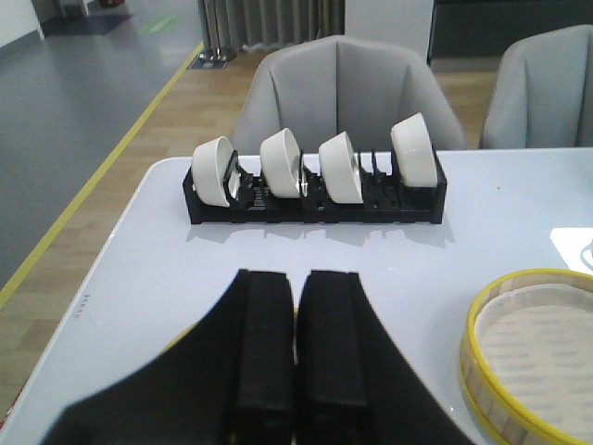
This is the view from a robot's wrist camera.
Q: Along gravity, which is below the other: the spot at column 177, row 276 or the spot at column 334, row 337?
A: spot at column 177, row 276
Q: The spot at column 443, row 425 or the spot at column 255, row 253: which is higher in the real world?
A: spot at column 443, row 425
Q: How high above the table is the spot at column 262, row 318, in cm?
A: 38.1
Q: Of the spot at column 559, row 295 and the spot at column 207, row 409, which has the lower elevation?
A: spot at column 559, row 295
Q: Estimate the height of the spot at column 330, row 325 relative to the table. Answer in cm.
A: 38.1
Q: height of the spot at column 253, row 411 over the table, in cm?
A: 38.8
